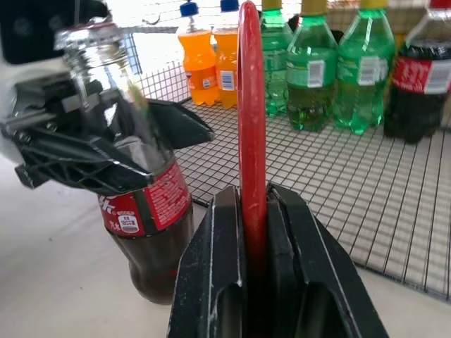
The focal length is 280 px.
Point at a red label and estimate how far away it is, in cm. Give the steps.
Location: (414, 75)
Edge pixels: (420, 92), (423, 60)
Apparent size = √((423 - 420)² + (92 - 60)²) = 32 px
True size ≈ 3.2 cm
Depth = focal length · true size / apparent size = 280 · 3.2 / 32 = 28.0 cm
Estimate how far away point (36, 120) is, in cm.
13.8
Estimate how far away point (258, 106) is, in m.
0.068
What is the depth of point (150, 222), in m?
0.155
